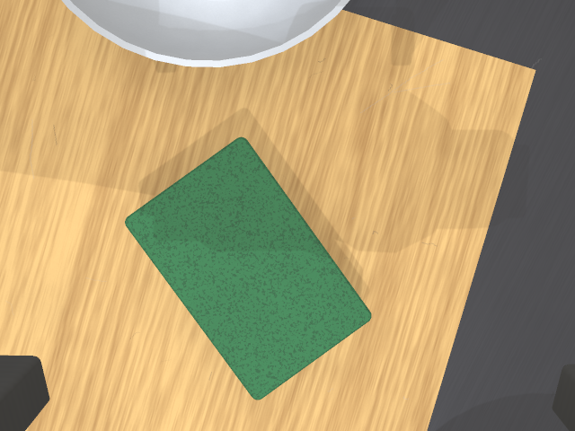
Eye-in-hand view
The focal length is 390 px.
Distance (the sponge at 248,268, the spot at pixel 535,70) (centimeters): 19.4
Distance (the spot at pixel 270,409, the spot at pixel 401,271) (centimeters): 10.7
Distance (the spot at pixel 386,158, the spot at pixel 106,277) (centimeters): 16.9
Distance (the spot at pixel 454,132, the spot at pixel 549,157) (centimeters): 5.7
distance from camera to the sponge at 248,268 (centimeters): 19.2
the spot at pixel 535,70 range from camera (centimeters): 22.0
